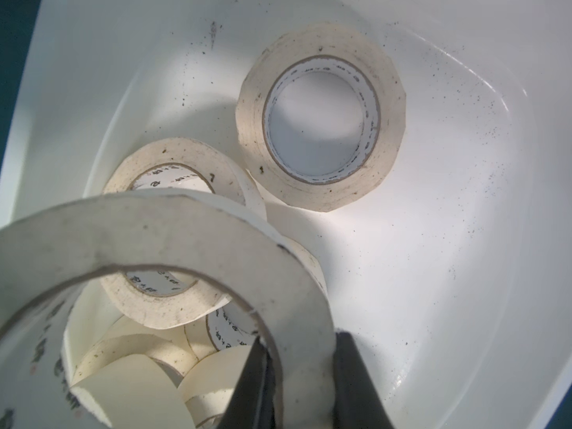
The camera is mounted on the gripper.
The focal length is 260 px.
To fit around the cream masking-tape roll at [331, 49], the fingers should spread 11.4cm.
